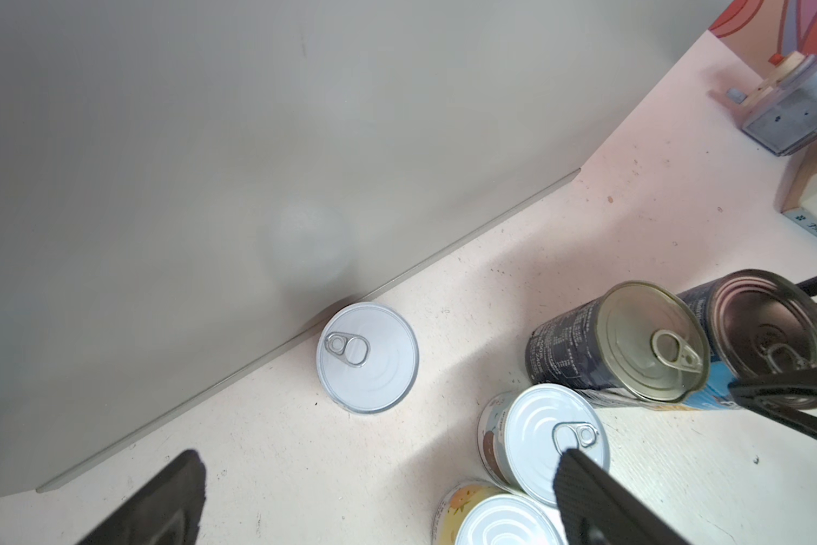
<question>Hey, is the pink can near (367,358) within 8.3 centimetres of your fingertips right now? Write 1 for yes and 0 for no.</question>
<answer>0</answer>
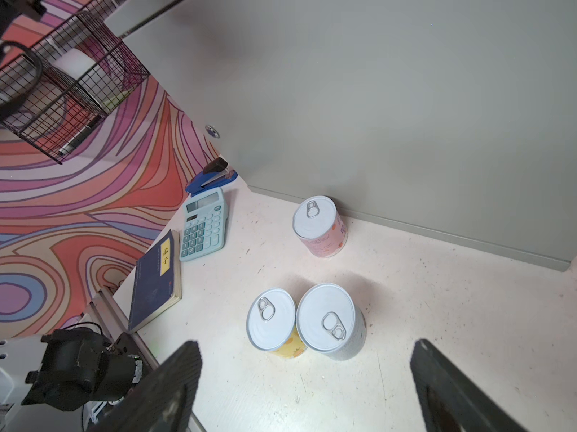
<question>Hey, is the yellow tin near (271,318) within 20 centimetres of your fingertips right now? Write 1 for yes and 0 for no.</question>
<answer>0</answer>
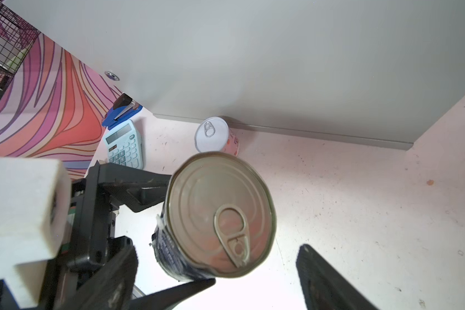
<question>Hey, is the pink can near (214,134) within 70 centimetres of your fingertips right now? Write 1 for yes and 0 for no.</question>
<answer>1</answer>
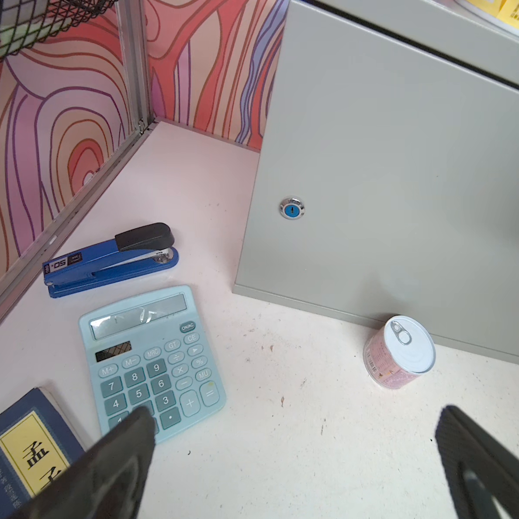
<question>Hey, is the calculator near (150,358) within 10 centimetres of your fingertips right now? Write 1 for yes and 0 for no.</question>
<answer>0</answer>
